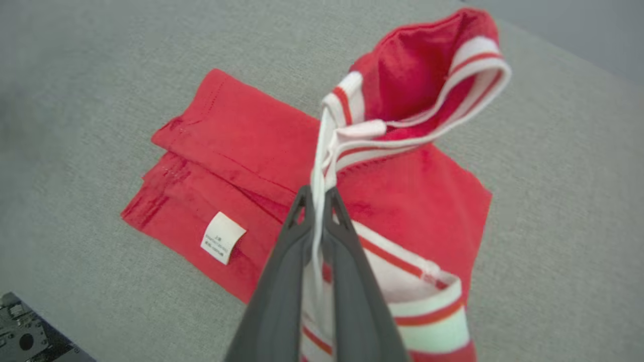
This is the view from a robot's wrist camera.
Question: Find the distance between the surface at x=509, y=340 and the camera. Use centimetres. A rough figure will do. Use a full sentence.
Answer: The surface at x=509, y=340 appears at a camera distance of 17 cm.

Question: Report the depth value at the surface at x=373, y=24. Use centimetres. A rough figure will do. Use a full sentence.
Answer: The surface at x=373, y=24 is at a depth of 25 cm.

Question: Work out how far the surface at x=225, y=299 is from the camera's viewpoint. Use centimetres. A rough figure will do. Use a full sentence.
Answer: The range from the camera to the surface at x=225, y=299 is 18 cm.

